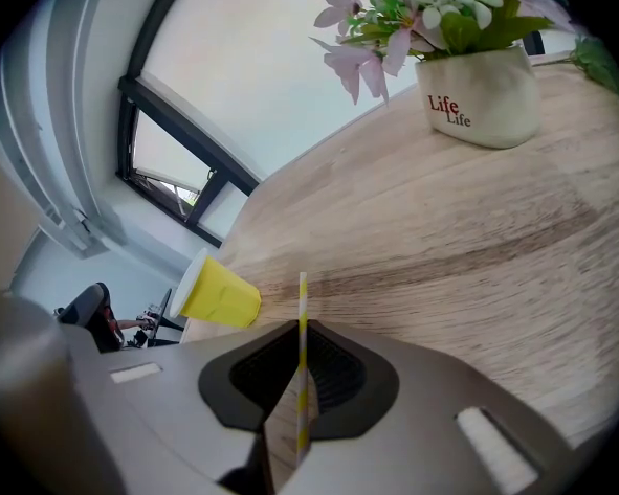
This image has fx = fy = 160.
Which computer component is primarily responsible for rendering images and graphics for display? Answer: The graphics processing unit (GPU)
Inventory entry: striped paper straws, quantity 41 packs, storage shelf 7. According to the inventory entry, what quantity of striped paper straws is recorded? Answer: 41 packs
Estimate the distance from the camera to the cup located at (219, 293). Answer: The photo places the cup located at (219, 293) at a depth of 5.0 in.
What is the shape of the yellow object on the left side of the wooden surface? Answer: It has a tapered, roughly cylindrical shape with a round rim.
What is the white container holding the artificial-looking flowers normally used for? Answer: Holding plants or flowers
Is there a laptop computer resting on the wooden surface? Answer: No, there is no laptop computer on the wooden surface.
